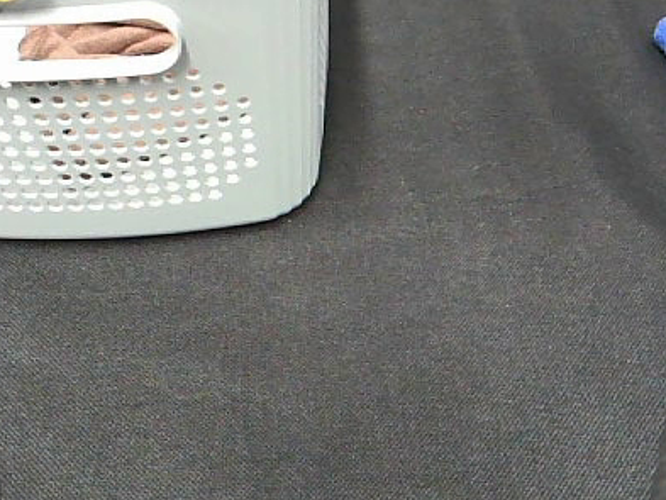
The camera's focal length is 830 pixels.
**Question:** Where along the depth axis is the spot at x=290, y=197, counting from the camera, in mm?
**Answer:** approx. 453 mm

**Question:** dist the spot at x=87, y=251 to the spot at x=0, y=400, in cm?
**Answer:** approx. 9.4 cm

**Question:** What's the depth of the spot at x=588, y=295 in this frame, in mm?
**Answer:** approx. 431 mm

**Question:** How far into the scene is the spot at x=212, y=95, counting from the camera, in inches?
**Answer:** approx. 14.8 in

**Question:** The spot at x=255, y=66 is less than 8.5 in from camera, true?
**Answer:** no

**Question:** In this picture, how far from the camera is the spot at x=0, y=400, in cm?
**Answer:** approx. 40.2 cm

